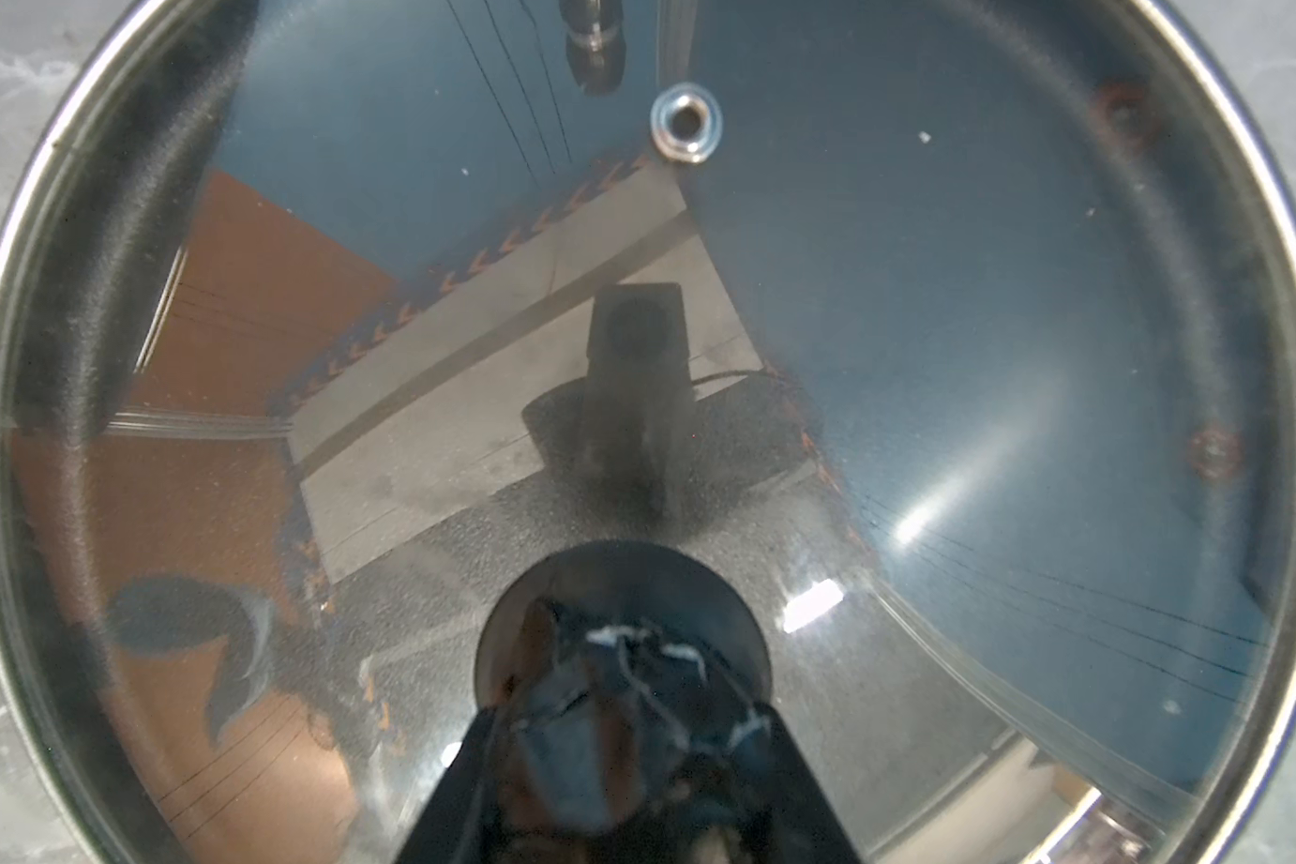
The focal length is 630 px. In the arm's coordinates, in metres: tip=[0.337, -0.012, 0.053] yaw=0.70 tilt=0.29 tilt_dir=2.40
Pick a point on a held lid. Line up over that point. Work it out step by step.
Held lid: at (917, 318)
Spot straight below the gripper: (638, 607)
Error right in the image ≈ 0.053 m
Error up in the image ≈ 0.056 m
Image right, in the arm's axes = (cos(yaw), sin(yaw)) = (cos(0.70), sin(0.70)) = (0.765, 0.644)
Image up, in the arm's axes = (-sin(yaw), cos(yaw)) = (-0.644, 0.765)
Move = error right × image right + error up × image up = 0.053 × (0.765, 0.644) + 0.056 × (-0.644, 0.765) = (0.004, 0.077) m
New position = tip + move = (0.337, -0.012) + (0.004, 0.077) = (0.341, 0.065) m
Length of the move = √(0.004² + 0.077²) = 0.077 m
Lined up before moving (within 0.02 m)? 0.077 ≥ 0.02, so no
